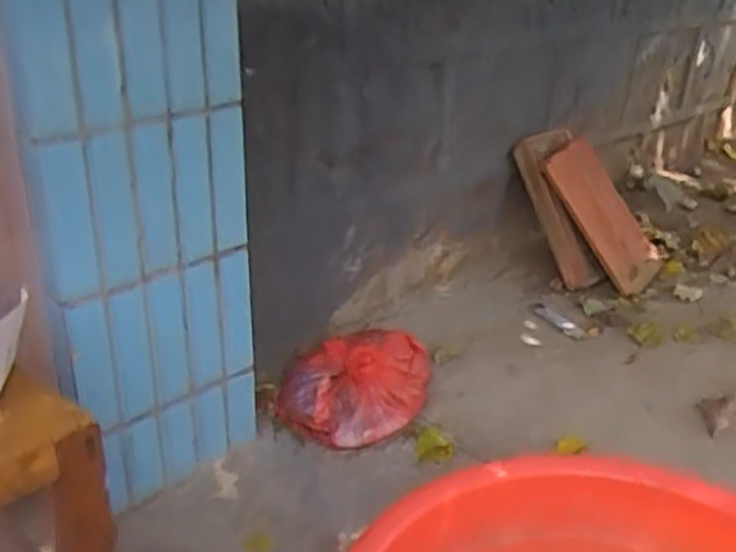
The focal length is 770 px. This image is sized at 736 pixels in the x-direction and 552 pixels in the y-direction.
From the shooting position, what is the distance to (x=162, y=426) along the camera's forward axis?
1.08 metres

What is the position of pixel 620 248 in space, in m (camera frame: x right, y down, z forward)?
(0.521, -0.056, 1.593)

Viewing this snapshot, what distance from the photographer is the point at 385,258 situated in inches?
56.41

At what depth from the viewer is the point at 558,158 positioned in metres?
1.54

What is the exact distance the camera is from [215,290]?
1078 millimetres

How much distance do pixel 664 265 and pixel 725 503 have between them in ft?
2.82

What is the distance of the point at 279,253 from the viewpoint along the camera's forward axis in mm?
1416

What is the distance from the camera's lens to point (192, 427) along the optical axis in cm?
110.7

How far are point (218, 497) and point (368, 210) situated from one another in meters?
0.55

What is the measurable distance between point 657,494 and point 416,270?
0.72 meters

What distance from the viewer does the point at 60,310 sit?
940mm

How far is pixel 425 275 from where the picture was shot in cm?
151.9

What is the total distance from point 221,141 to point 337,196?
35.9 centimetres

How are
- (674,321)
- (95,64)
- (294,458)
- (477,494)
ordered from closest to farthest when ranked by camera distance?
1. (477,494)
2. (95,64)
3. (294,458)
4. (674,321)

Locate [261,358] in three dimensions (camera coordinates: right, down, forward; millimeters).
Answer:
(-230, 177, 1670)

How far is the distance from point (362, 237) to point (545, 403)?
42.5cm

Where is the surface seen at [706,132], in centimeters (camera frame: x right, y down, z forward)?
(90.4, -38.3, 206.8)

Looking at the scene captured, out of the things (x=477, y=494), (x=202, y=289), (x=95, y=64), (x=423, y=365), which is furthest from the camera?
(x=423, y=365)

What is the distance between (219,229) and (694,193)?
131.1 cm

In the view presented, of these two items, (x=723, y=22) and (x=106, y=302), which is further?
(x=723, y=22)

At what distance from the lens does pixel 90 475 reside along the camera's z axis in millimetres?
670

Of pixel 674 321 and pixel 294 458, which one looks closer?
pixel 294 458
